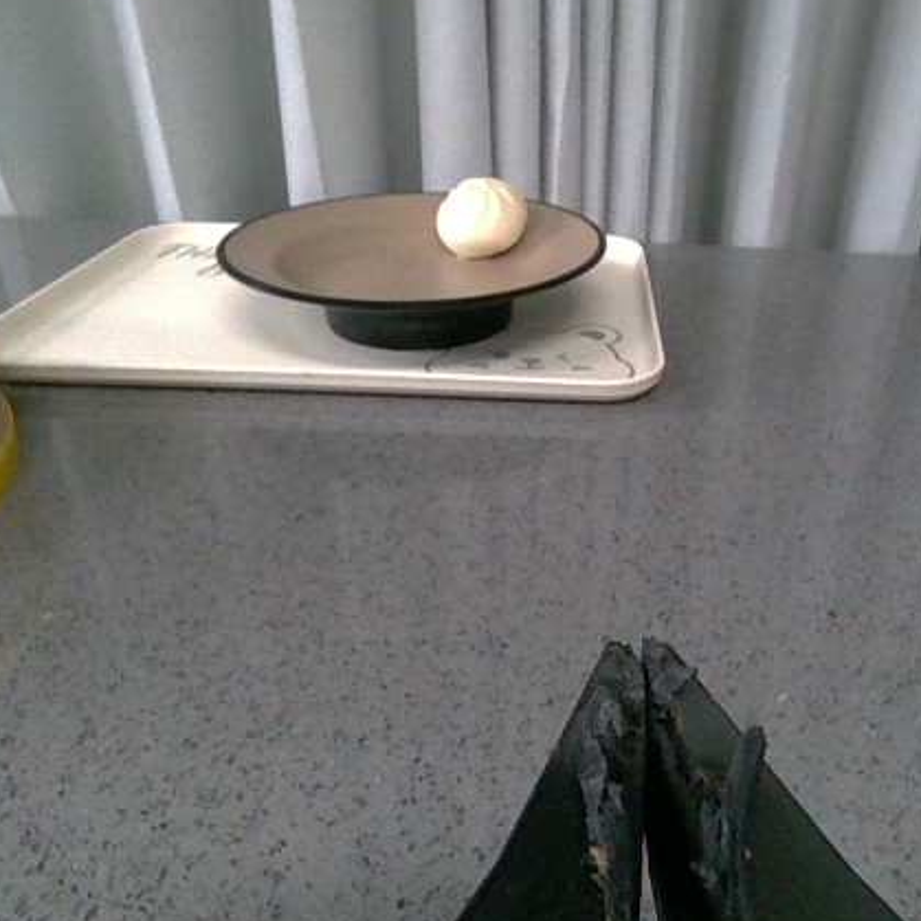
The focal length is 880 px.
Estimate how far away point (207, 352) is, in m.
0.506
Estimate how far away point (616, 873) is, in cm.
6.5
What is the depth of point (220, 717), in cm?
26.2
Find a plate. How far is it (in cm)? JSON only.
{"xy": [365, 258], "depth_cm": 58.3}
